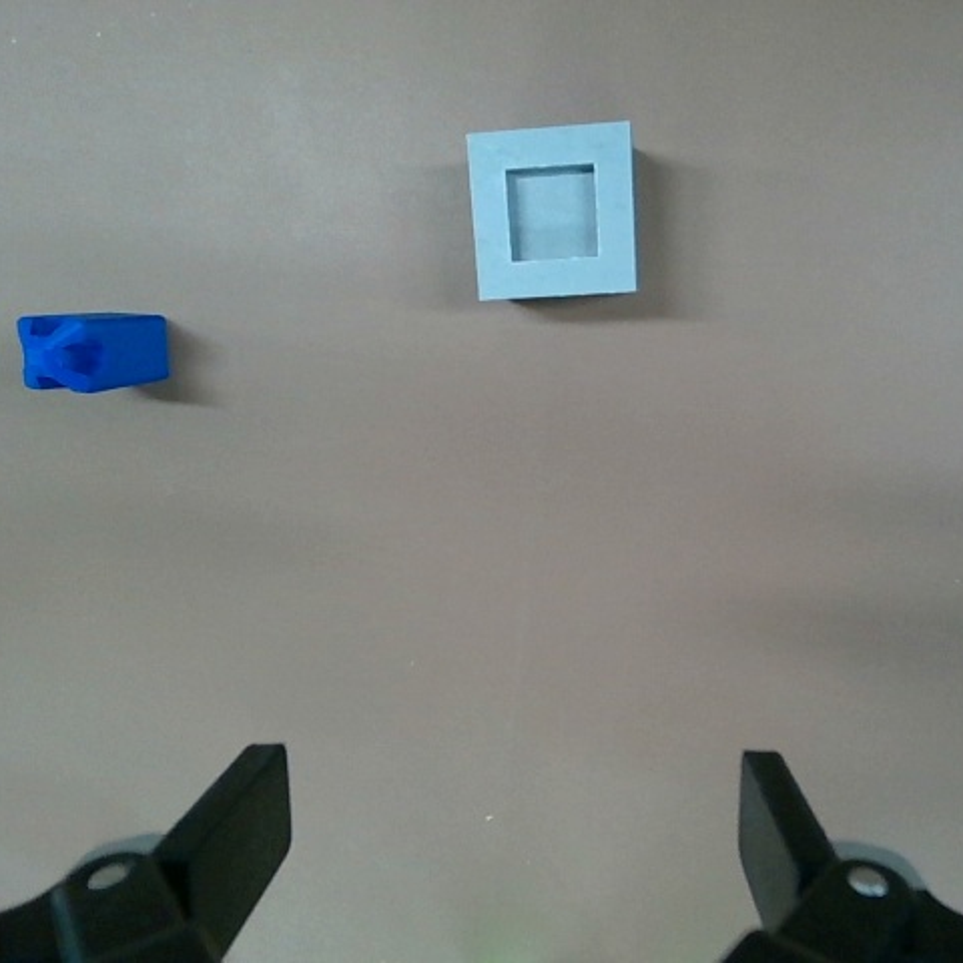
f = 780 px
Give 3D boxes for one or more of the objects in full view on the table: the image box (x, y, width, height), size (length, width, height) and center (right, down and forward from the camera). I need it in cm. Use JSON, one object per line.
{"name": "blue plastic block", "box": [18, 313, 151, 80], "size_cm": [5.1, 4.8, 8.8], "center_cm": [-25.3, -8.8, 54.6]}

